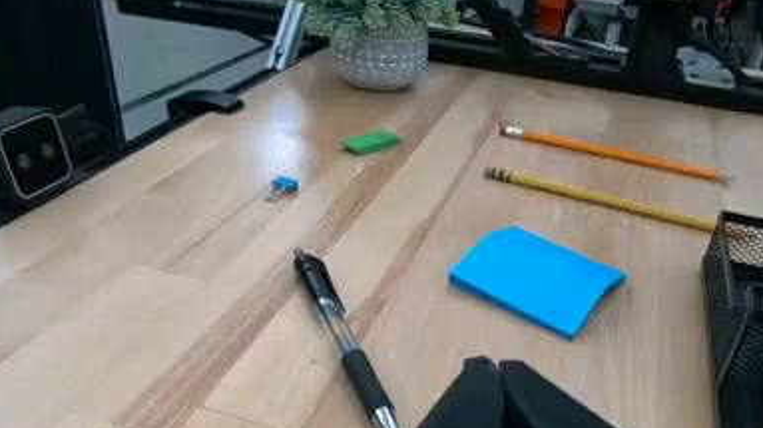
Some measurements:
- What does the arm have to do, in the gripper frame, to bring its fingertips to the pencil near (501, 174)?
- Move the gripper 1.6 in to the right, 1.7 in down and 14.9 in forward.
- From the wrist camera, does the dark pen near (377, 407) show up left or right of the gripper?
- Left, judging by the image.
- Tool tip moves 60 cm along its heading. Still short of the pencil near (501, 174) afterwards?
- No
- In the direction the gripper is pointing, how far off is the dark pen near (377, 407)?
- 5.3 in along the approach axis.
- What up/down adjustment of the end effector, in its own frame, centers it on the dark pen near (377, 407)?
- It's 3.5 in down in the gripper's frame.
